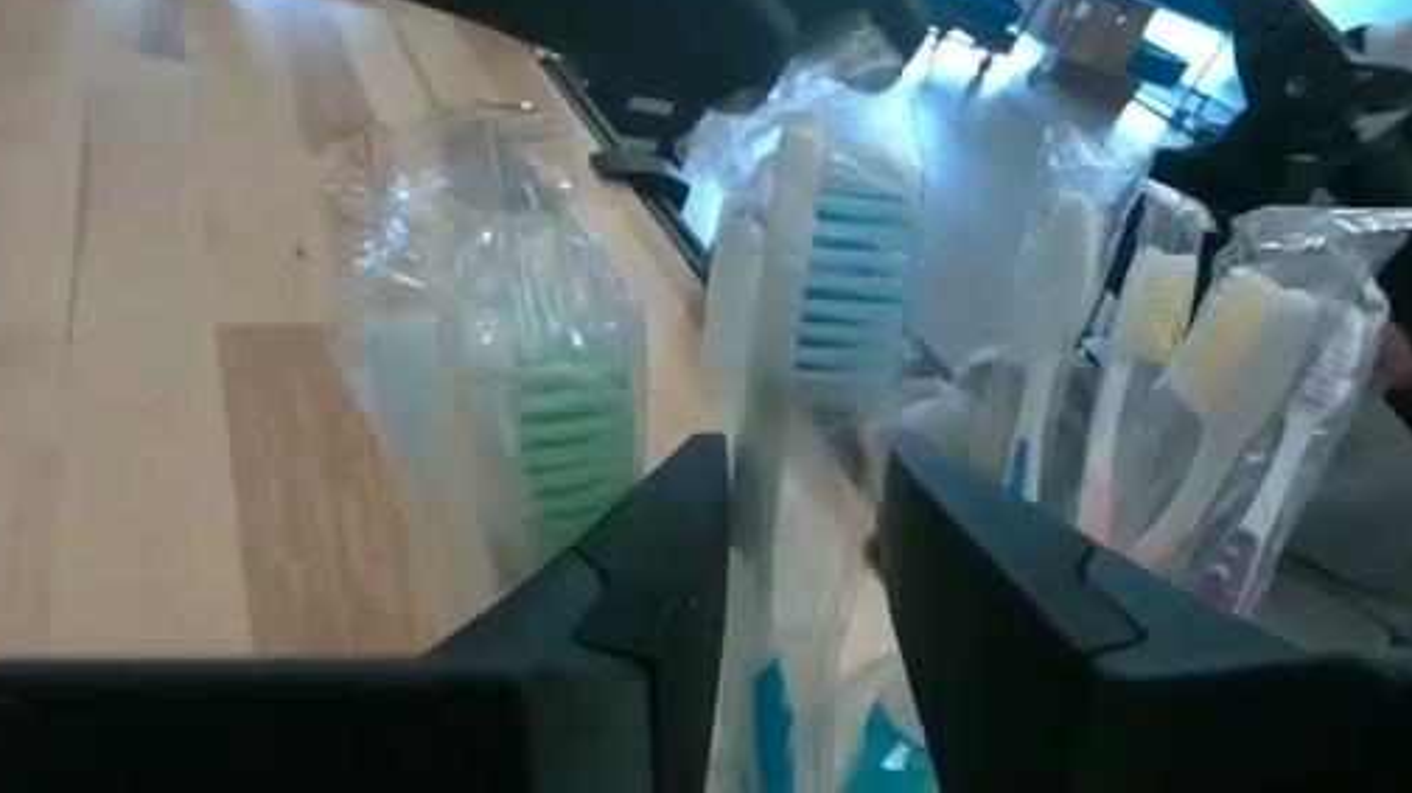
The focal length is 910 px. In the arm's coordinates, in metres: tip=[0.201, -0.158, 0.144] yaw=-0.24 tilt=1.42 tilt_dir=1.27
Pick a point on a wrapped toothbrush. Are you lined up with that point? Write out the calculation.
Wrapped toothbrush: at (794, 318)
Where the gripper would land if lowered straight down: (812, 455)
Gap right in the picture: about -0.009 m
Gap up in the picture: about 0.001 m
Picture right, in the arm's axes = (cos(yaw), sin(yaw)) = (cos(-0.24), sin(-0.24)) = (0.971, -0.238)
Picture up, in the arm's axes = (-sin(yaw), cos(yaw)) = (0.238, 0.971)
Move = gap right * picture right + gap up * picture up = -0.009 * (0.971, -0.238) + 0.001 * (0.238, 0.971) = (-0.009, 0.003) m
Target = tip + move = (0.201, -0.158) + (-0.009, 0.003) = (0.192, -0.155) m
Length of the move = sqrt((-0.009)^2 + 0.003^2) = 0.009 m
Lined up (within 0.02 m)? 0.009 < 0.02, so yes
